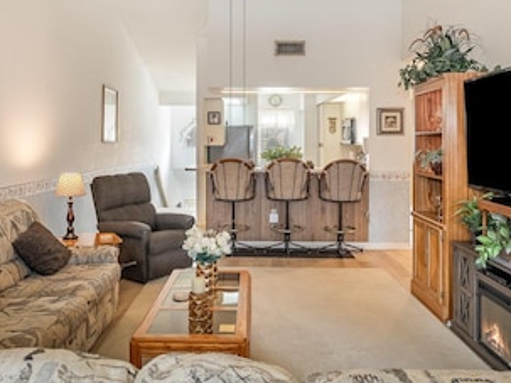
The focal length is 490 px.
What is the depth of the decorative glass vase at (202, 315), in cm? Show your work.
Endpoints: (201, 292), (201, 334)
Real size ≈ 21.5 cm
Size in pixels = 334 − 292 = 42 px
Distance = focal length × real size ÷ size in pixels = 490 × 21.5 ÷ 42 = 250.8 cm
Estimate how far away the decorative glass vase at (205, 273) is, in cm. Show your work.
Endpoints: (210, 261), (210, 292)
Real size ≈ 17.6 cm
Size in pixels = 292 − 261 = 31 px
Distance = focal length × real size ÷ size in pixels = 490 × 17.6 ÷ 31 = 278.2 cm
